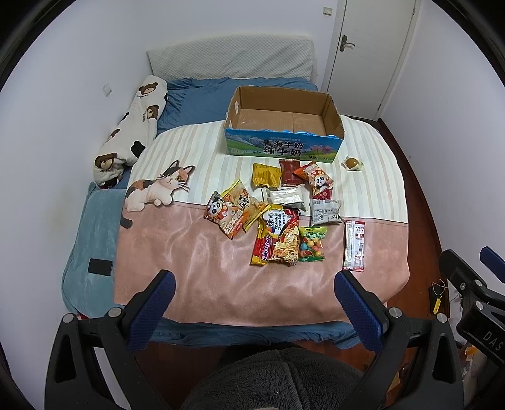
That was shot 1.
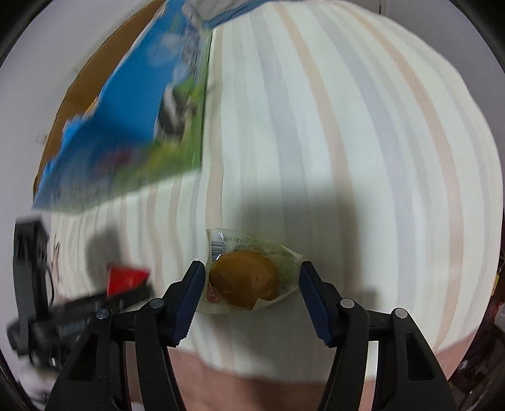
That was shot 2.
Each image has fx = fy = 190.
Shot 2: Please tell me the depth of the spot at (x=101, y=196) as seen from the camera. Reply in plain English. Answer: The range from the camera to the spot at (x=101, y=196) is 183 millimetres.
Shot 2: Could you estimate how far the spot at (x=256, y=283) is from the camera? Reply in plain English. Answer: The image puts the spot at (x=256, y=283) at a depth of 105 millimetres.
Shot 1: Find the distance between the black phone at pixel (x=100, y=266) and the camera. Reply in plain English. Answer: From where the picture was taken, the black phone at pixel (x=100, y=266) is about 665 millimetres away.
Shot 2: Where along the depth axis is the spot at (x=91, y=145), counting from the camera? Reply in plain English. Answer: The spot at (x=91, y=145) has a depth from the camera of 87 millimetres.
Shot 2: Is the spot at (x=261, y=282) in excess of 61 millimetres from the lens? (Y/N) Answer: Y.
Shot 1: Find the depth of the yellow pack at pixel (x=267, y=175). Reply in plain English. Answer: The camera sees the yellow pack at pixel (x=267, y=175) at a depth of 558 millimetres.
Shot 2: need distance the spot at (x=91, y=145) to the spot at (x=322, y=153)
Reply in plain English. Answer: The spot at (x=91, y=145) and the spot at (x=322, y=153) are 148 millimetres apart.
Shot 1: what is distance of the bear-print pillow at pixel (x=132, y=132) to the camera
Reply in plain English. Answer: The camera sees the bear-print pillow at pixel (x=132, y=132) at a depth of 996 millimetres.
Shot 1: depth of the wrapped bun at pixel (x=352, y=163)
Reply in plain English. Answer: In camera coordinates, the wrapped bun at pixel (x=352, y=163) has a depth of 558 millimetres.
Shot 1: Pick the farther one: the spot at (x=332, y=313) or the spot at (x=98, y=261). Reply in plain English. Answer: Of the spot at (x=332, y=313) and the spot at (x=98, y=261), the more remote from the camera is the spot at (x=98, y=261).
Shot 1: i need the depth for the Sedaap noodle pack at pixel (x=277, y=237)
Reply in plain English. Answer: The range from the camera to the Sedaap noodle pack at pixel (x=277, y=237) is 491 millimetres.
